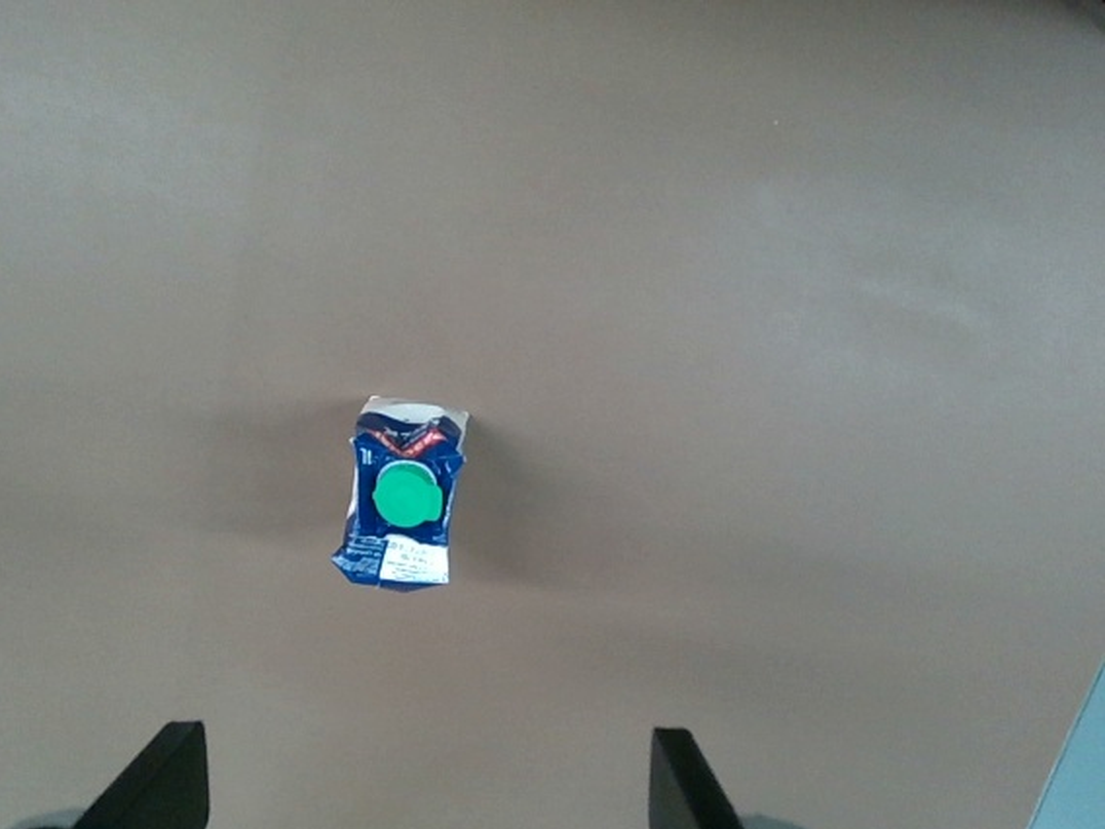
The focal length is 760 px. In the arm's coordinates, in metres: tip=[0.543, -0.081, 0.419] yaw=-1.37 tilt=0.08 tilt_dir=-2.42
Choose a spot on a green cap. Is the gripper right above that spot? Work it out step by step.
Green cap: at (406, 492)
Spot straight below the gripper: (443, 509)
Error right in the image ≈ -0.020 m
Error up in the image ≈ 0.009 m
Image right, in the arm's axes = (cos(yaw), sin(yaw)) = (cos(-1.37), sin(-1.37)) = (0.199, -0.980)
Image up, in the arm's axes = (-sin(yaw), cos(yaw)) = (0.980, 0.199)
Move = error right × image right + error up × image up = -0.020 × (0.199, -0.980) + 0.009 × (0.980, 0.199) = (0.005, 0.021) m
Target = tip + move = (0.543, -0.081) + (0.005, 0.021) = (0.548, -0.060) m
Length of the move = √(0.005² + 0.021²) = 0.022 m
Lined up (within 0.02 m)? 0.022 ≥ 0.02, so no
